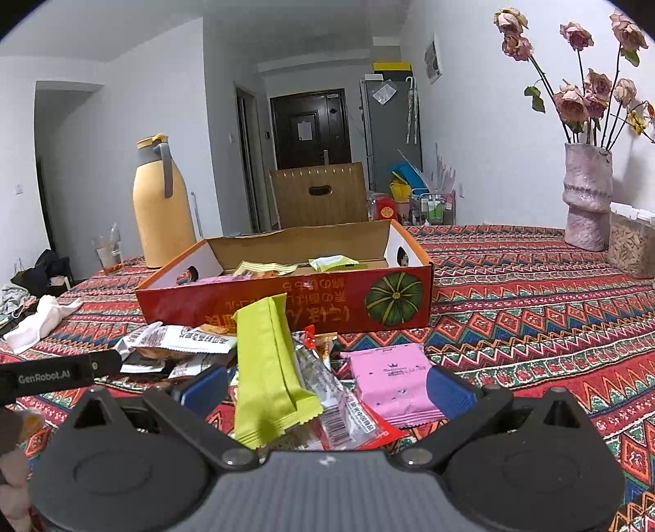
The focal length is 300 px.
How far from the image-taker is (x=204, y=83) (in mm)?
2153

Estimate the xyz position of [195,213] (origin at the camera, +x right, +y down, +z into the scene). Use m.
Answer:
(-1.303, -0.796, 2.713)

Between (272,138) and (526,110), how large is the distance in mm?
4277

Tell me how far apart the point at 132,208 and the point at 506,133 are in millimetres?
3356

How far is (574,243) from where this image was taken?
20.23 inches

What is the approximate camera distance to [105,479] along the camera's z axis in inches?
1.51

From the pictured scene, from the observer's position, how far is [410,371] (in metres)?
0.218

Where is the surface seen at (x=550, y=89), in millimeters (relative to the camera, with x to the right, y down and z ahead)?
(473, -437, 402)

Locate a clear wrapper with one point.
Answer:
(328,393)

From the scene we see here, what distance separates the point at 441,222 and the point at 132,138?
3.053 meters

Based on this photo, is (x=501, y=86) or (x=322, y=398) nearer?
(x=322, y=398)

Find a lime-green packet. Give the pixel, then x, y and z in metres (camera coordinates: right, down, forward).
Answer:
(268, 368), at (-0.037, 0.045, 0.180)

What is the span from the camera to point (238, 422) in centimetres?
15.3

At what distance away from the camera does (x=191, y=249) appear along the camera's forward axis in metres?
0.440

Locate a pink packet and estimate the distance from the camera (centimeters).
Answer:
(391, 378), 21.4 centimeters

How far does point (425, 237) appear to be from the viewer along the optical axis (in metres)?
0.626

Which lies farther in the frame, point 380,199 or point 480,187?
point 380,199

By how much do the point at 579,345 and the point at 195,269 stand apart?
1.694 ft

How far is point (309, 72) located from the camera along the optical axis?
3.781 meters

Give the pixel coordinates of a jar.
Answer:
(633, 241)

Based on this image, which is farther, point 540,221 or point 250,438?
point 540,221
